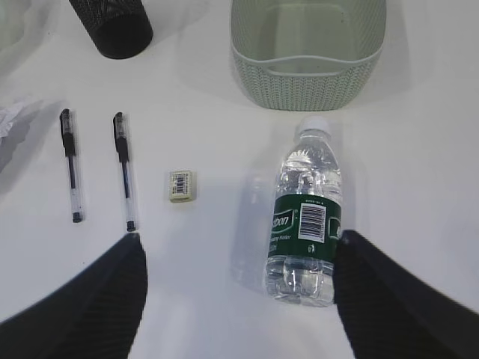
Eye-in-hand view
1. Hey, is the bottle @ column 306, row 217 within 30 cm of your fingertips right now? Reply YES or NO.
YES
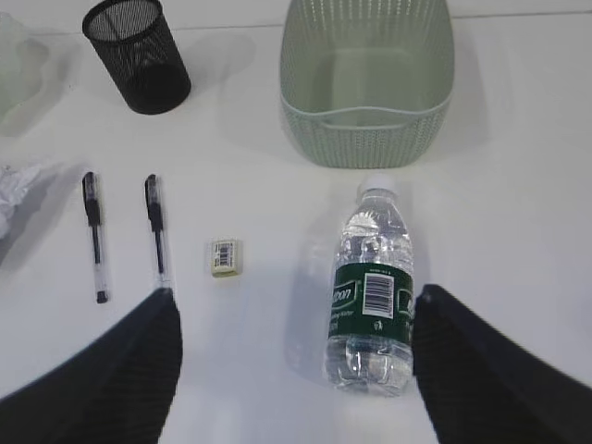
2. Hey, is the eraser within 40 cm of your fingertips right now? Reply YES or NO.
YES
